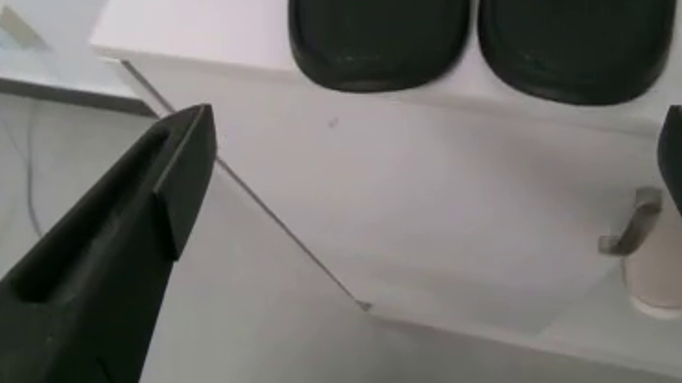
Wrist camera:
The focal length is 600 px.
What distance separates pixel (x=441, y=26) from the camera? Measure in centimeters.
I'd estimate 23.8 cm.
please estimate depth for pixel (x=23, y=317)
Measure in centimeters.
The depth is 8.0 cm.
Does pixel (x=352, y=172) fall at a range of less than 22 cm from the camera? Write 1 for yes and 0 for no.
0
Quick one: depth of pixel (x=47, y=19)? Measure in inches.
Depth: 36.1 in.
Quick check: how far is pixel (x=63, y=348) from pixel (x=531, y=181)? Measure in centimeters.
That's roughly 26.9 cm.
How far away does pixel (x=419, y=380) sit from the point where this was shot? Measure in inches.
The depth is 39.2 in.
